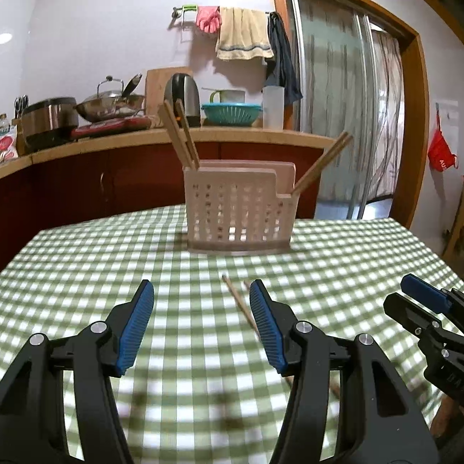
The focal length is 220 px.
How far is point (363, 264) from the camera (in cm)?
32.4
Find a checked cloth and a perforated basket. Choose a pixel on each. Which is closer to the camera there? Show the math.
Checked cloth: at (201, 395), depth ≈ 16.3 cm
Perforated basket: at (241, 205), depth ≈ 32.8 cm
Compare the depths: 16.3 < 32.8
Closer: checked cloth
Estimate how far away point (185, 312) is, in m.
0.261
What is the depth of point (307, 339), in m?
0.068
